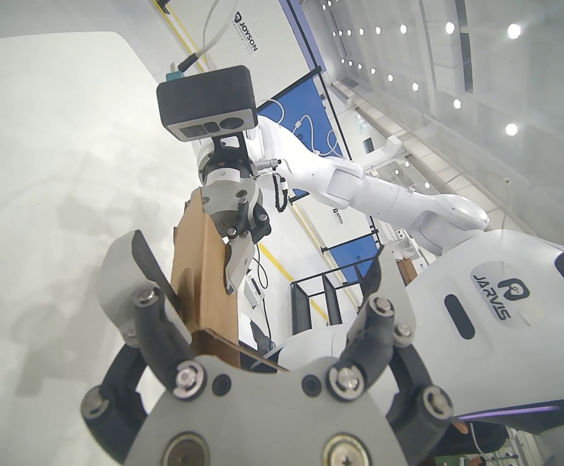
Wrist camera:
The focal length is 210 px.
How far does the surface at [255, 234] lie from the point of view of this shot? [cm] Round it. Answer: 20 cm
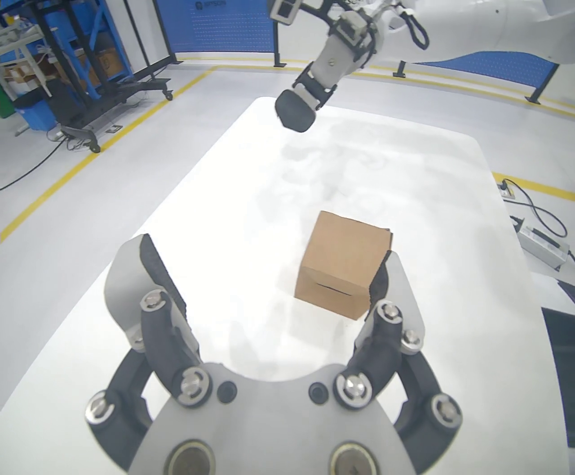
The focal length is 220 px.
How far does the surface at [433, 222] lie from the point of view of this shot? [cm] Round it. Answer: 35 cm
